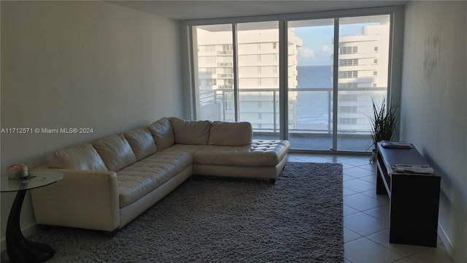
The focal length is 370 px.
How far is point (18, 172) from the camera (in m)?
2.90
